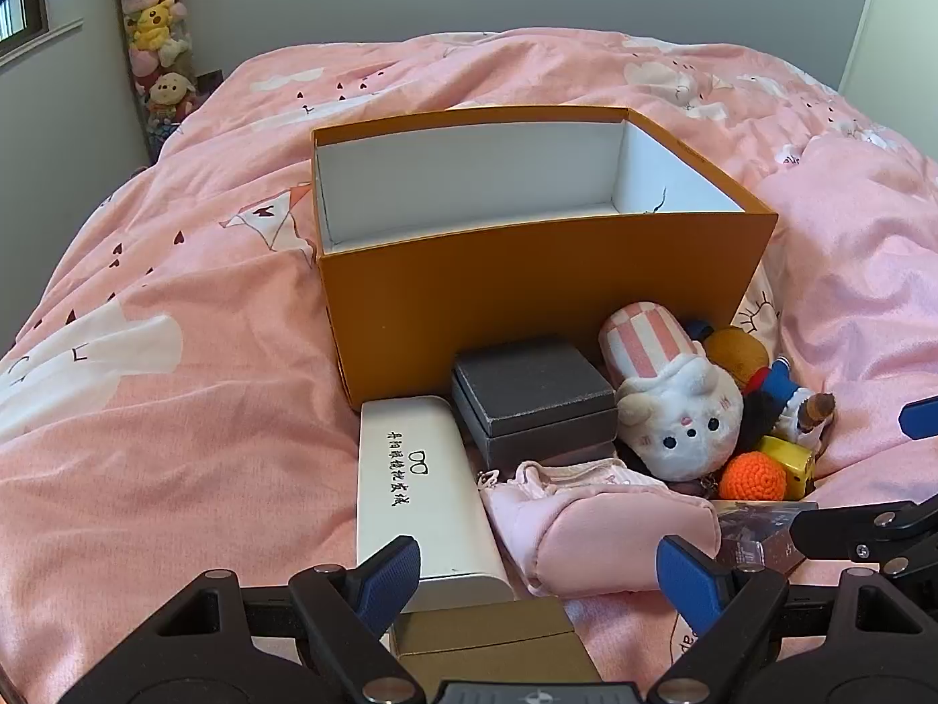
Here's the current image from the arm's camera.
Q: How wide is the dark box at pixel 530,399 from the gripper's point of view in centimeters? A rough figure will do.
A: 7
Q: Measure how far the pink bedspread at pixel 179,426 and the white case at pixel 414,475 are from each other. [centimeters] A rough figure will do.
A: 11
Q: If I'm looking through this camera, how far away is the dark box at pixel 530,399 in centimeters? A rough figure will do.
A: 22
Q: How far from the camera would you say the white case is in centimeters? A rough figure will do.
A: 20
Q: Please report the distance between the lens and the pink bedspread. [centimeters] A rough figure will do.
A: 17
